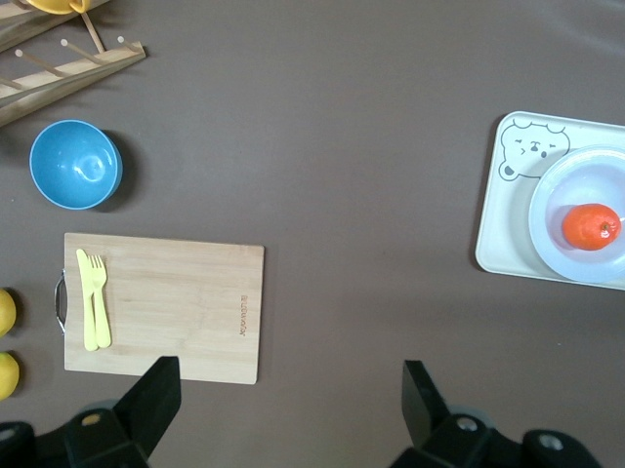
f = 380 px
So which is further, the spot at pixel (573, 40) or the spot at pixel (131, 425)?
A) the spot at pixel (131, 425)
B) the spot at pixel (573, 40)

B)

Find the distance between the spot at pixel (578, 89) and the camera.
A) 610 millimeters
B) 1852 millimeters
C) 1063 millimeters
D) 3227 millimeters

A)

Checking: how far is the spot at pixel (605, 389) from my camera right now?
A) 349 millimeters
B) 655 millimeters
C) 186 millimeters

B)

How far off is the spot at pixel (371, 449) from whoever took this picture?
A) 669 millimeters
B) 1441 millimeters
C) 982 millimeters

A)

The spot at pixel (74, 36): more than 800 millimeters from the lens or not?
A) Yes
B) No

B)

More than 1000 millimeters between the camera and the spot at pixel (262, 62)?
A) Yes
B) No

B)

